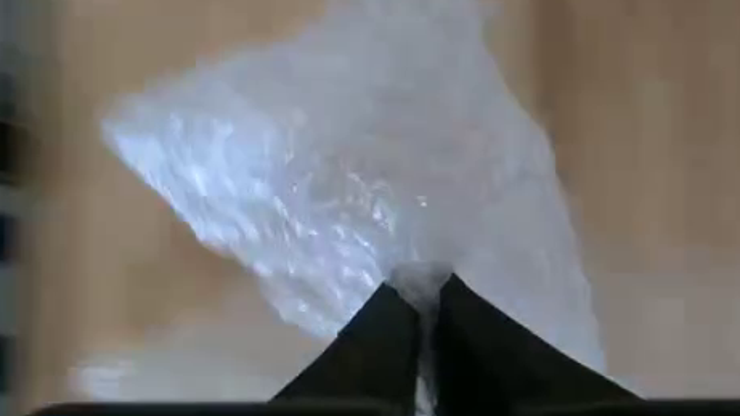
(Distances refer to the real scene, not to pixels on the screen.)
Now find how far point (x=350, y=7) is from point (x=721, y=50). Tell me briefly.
Around 24.5 cm, point to point.
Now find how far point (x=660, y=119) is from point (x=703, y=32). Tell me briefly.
Around 6.2 cm, point to point.
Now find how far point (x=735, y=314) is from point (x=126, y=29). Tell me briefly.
Around 47.9 cm, point to point.
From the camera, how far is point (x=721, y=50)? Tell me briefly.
31.9 cm or so.
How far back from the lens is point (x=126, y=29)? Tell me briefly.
42.2 cm.
